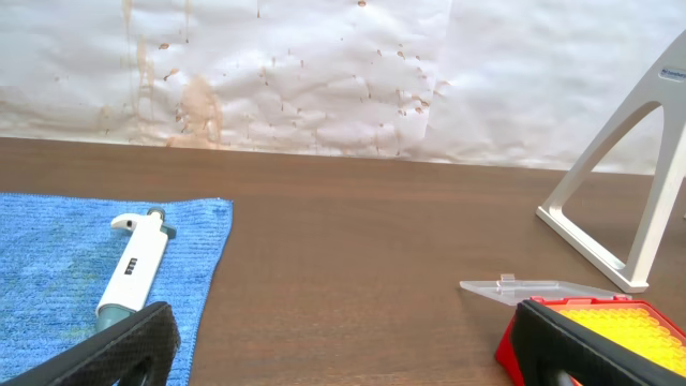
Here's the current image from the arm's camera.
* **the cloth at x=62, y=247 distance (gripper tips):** 37 centimeters
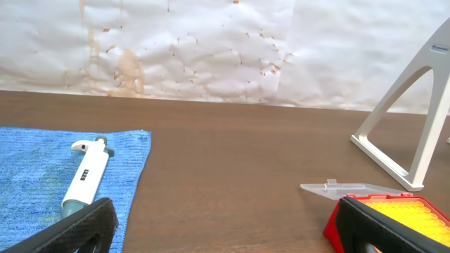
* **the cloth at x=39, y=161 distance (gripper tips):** 37 centimeters
